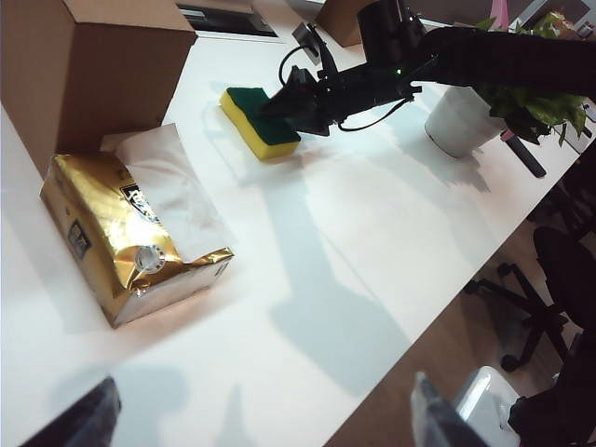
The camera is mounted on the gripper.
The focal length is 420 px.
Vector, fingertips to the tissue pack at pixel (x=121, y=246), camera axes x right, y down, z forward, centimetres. (-12.9, -2.2, 22.3)
